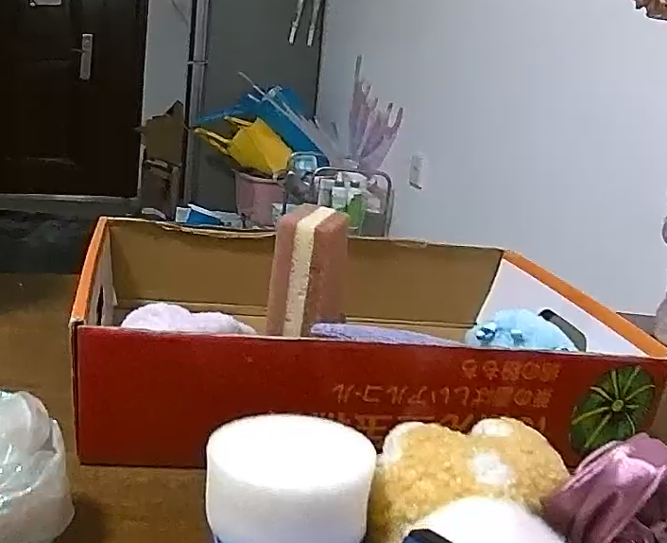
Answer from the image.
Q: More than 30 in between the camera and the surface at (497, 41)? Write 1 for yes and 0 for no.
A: 1
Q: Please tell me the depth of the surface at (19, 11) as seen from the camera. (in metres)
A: 4.30 m
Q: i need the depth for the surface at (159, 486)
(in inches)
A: 12 in
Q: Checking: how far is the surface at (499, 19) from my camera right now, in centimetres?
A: 157 cm
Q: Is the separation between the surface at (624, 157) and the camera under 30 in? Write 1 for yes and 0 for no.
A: 0
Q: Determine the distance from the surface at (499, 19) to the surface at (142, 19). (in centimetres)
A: 361 cm
